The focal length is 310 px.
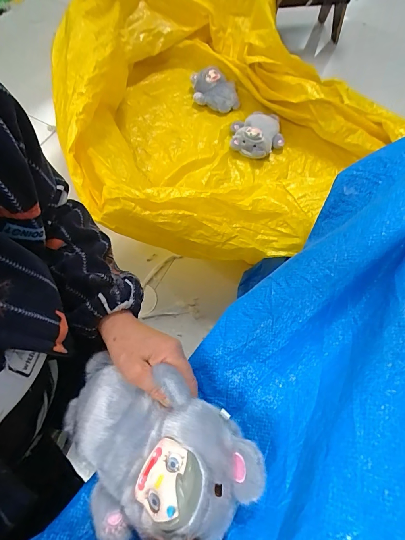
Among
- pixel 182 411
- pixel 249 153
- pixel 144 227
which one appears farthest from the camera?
pixel 249 153

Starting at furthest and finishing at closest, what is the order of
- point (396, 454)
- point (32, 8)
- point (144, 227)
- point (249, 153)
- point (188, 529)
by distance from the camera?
1. point (32, 8)
2. point (249, 153)
3. point (144, 227)
4. point (188, 529)
5. point (396, 454)

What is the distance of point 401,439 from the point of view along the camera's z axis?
22.5cm

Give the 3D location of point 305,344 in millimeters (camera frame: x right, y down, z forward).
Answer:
(109, 78, 328)

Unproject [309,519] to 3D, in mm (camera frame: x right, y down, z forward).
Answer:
(76, 176, 222)

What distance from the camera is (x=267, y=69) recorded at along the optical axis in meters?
1.009

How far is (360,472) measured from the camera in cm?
22.2

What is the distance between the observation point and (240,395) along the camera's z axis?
13.56 inches

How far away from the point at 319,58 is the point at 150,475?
5.579 feet

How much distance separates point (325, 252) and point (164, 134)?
85.6 cm

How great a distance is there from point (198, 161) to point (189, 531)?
90.2cm

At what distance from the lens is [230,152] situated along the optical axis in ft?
3.303

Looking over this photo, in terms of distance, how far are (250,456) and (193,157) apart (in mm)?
881

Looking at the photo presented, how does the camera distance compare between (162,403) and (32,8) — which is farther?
(32,8)

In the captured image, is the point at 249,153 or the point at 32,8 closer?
the point at 249,153

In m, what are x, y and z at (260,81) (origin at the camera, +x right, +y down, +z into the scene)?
(0.190, -0.616, 0.995)

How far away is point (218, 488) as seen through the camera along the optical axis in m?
0.259

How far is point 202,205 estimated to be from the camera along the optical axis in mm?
665

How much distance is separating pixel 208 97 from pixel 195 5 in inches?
10.38

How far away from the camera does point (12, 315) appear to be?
242 millimetres

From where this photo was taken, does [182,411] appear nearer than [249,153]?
Yes

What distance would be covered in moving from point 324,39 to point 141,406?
1.605 m

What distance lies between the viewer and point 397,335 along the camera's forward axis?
0.861 feet
